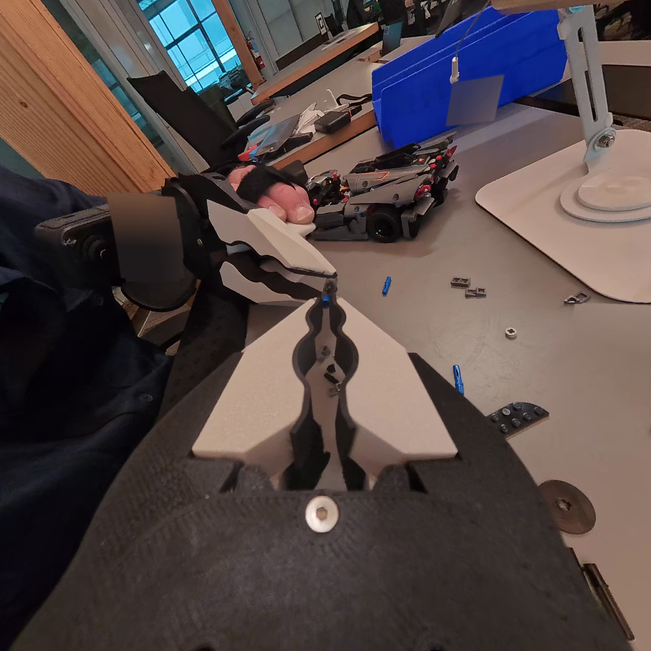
Is the spot at pixel 321,25 out past 9 meters from the camera?

no

How much farther from the viewer is the spot at pixel 63,303 than the spot at pixel 630,597?

0.149 meters

Please verify whether the lens is less than 2 meters from the spot at pixel 141,62.

no

What's the z-distance of the spot at pixel 132,360 from the camera?

0.340 meters

Compute the depth of the spot at pixel 59,379 in camera coordinates.

0.266 meters

Could you work out the distance between the spot at pixel 59,379 and the spot at pixel 100,305?

0.090 meters

Estimate, in the real 3D scene, the distance from the spot at pixel 321,25 to the spot at pixel 63,303.

6.822 meters

